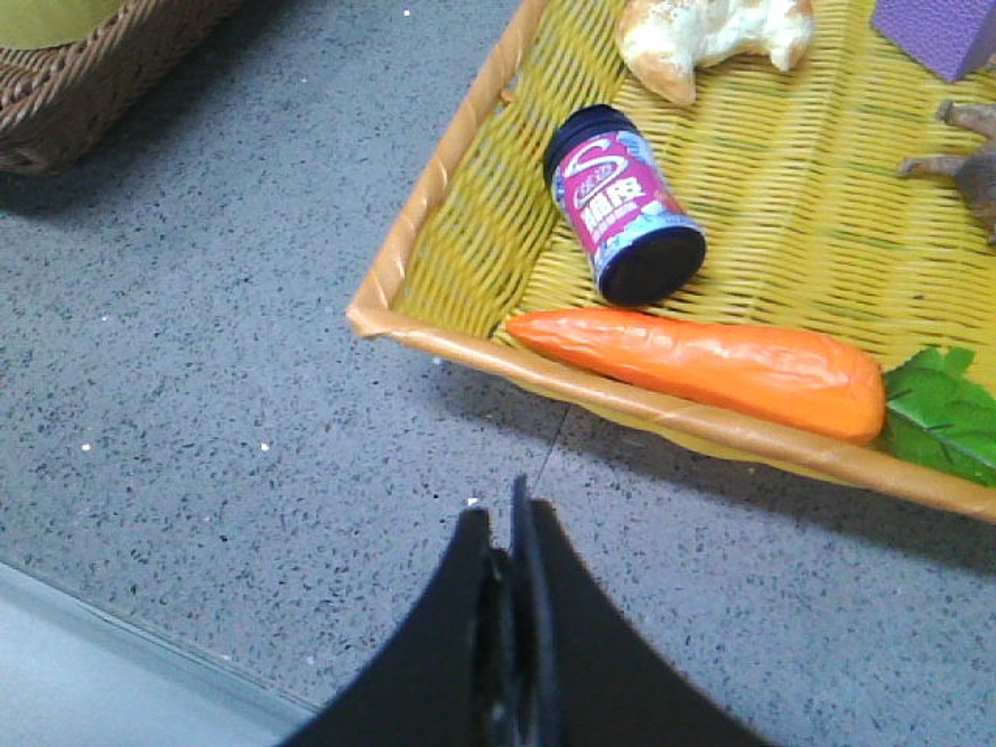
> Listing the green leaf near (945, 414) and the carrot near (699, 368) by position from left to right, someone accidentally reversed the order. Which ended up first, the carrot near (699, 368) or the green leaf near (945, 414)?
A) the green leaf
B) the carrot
A
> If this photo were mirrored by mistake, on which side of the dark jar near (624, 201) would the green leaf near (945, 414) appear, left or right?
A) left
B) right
A
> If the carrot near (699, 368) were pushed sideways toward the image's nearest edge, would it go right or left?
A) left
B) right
B
